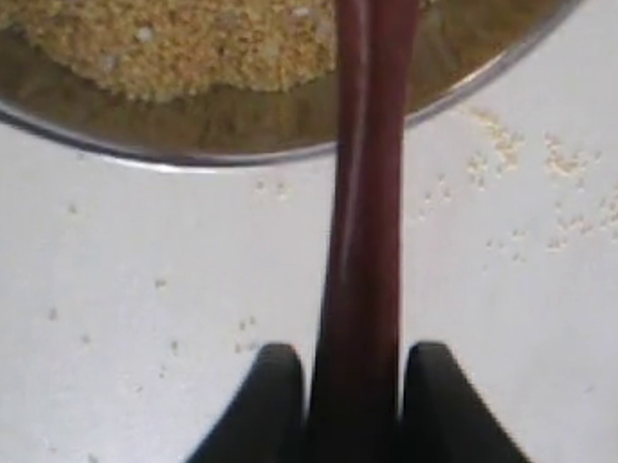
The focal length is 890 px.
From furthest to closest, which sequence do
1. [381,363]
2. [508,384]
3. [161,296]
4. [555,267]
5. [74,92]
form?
1. [508,384]
2. [555,267]
3. [161,296]
4. [74,92]
5. [381,363]

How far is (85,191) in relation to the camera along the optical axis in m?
0.215

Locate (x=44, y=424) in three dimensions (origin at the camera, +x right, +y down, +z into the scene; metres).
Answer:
(-0.073, 0.053, 0.255)

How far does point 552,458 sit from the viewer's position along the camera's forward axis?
356 mm

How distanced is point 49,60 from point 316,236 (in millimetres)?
118

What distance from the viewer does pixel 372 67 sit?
10.8 centimetres

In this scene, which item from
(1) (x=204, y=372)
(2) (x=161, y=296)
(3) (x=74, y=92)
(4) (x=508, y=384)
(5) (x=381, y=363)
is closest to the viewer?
(5) (x=381, y=363)

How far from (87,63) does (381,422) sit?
0.247 ft

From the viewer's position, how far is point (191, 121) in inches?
5.82

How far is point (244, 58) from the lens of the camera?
6.04 inches

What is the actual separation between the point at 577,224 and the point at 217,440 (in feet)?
0.701

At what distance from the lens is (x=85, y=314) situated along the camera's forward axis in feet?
0.778

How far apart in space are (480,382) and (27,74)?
21.9 centimetres

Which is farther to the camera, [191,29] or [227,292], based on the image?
[227,292]

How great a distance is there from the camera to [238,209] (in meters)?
0.234

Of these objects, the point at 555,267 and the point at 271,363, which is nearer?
the point at 271,363

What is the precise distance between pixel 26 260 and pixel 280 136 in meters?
0.099

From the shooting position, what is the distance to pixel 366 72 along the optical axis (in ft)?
0.354

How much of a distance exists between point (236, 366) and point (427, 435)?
0.584 feet

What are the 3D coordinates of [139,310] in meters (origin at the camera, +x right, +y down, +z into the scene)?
(-0.045, 0.021, 0.243)

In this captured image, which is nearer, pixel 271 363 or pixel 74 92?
pixel 271 363

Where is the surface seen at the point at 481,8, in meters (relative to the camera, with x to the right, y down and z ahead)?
(0.031, -0.040, 0.157)

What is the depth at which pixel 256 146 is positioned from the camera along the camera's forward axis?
14.6 centimetres
